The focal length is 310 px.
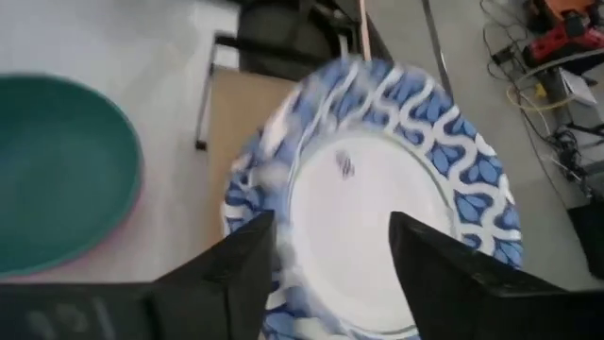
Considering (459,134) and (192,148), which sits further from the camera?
(192,148)

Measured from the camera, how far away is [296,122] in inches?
6.37

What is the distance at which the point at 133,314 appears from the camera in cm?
3.5

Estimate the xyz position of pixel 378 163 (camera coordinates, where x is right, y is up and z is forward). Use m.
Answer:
(0.057, 0.006, 0.231)

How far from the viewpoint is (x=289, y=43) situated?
351 mm

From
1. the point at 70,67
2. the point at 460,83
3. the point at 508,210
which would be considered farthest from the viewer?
the point at 460,83

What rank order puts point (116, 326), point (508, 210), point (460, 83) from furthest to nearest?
point (460, 83) > point (508, 210) > point (116, 326)

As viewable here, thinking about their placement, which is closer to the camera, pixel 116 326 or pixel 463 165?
pixel 116 326

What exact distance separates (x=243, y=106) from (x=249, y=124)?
16 mm

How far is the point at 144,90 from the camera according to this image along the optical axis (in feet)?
1.188

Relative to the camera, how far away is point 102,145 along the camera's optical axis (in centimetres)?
27.3

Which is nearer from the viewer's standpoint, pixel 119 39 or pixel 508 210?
pixel 508 210

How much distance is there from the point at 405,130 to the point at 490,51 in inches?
96.59

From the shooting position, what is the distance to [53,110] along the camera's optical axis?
254mm

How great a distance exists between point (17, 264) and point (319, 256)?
19.6 cm

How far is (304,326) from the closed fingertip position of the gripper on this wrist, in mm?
59

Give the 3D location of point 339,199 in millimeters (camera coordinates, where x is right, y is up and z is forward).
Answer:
(25, -20, 214)

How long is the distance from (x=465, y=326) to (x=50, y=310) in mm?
72

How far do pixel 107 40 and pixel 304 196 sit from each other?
0.338 metres

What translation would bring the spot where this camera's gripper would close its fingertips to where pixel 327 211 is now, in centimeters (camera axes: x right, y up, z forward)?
(0.6, -0.8, 9.8)

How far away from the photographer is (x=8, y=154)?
9.68 inches

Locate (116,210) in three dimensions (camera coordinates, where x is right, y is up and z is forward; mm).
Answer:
(-152, -31, 247)

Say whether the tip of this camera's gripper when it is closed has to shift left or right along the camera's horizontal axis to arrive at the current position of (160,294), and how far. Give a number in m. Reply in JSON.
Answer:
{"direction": "left", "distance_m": 0.028}

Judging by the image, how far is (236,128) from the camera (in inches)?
8.93

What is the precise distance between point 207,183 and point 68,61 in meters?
0.205

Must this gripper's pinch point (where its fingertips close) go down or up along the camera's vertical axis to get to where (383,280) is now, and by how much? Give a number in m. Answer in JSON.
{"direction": "down", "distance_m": 0.052}

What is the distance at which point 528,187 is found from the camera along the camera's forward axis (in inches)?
68.94
